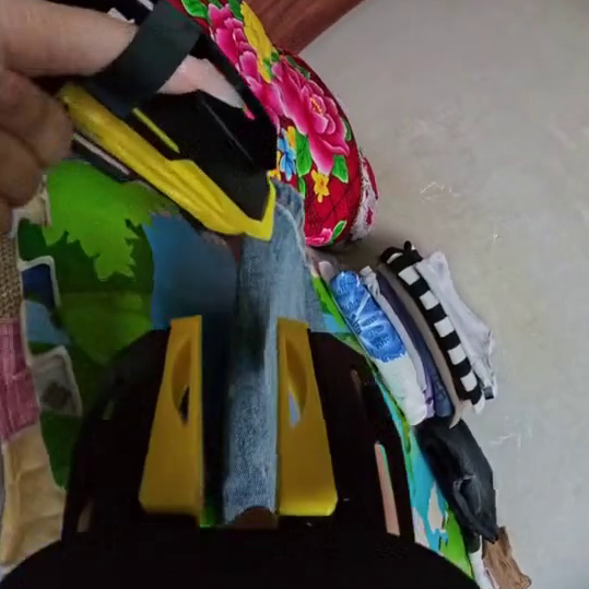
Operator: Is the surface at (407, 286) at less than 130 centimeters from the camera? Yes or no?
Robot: Yes.
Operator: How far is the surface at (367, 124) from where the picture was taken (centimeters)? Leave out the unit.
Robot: 123.0
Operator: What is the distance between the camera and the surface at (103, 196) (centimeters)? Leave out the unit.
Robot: 29.9
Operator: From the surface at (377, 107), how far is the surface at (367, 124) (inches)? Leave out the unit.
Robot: 3.6
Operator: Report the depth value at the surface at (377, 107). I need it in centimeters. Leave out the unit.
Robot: 121.1
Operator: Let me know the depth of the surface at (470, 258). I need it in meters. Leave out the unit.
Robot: 1.052
